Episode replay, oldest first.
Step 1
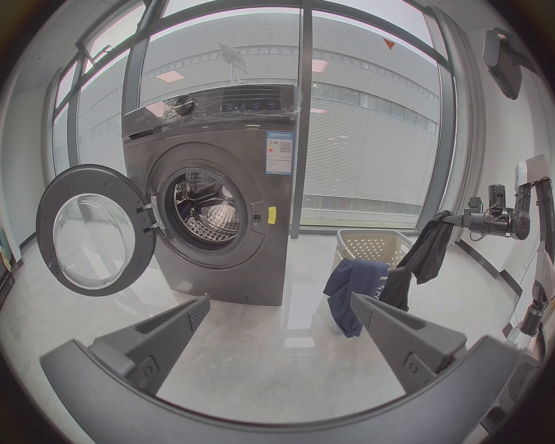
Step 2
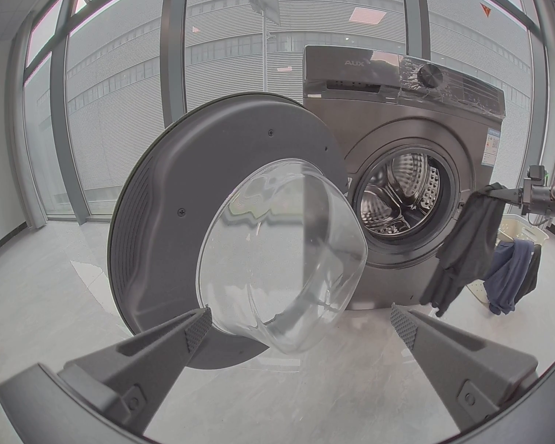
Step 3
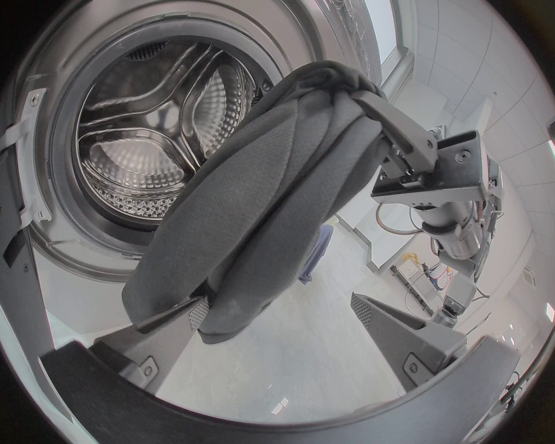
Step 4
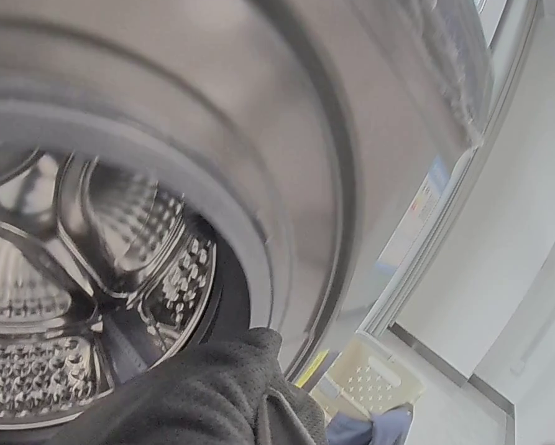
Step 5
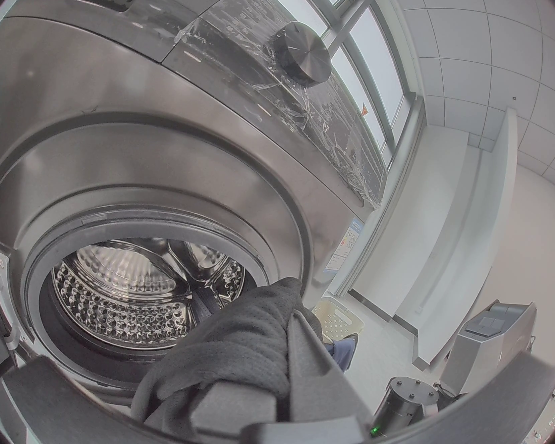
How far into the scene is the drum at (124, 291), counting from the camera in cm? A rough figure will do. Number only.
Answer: 34
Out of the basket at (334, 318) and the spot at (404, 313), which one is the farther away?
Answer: spot at (404, 313)
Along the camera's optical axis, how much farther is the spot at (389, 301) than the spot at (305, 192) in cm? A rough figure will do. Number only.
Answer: 163
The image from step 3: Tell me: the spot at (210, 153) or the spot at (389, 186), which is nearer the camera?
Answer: spot at (389, 186)
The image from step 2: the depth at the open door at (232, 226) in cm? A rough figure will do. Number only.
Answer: 20
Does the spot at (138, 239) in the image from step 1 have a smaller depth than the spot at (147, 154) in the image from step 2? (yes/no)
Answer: No.
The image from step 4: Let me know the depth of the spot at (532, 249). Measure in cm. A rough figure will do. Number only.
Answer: 177
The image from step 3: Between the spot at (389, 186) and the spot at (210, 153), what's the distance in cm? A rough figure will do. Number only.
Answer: 51
